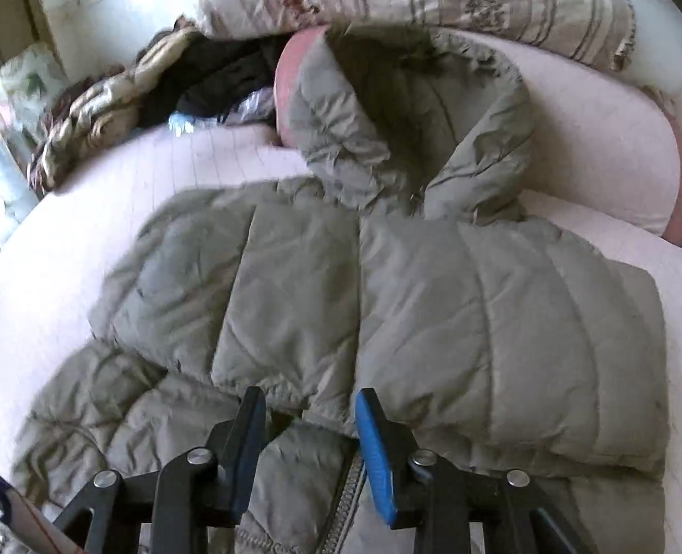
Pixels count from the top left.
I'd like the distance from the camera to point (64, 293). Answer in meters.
~0.277m
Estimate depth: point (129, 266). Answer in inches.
~8.6in
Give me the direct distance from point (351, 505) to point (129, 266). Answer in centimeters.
~23.6cm
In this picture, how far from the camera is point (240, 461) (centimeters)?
~6.9cm
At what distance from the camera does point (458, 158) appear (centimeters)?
~29.4cm
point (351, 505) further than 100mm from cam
yes
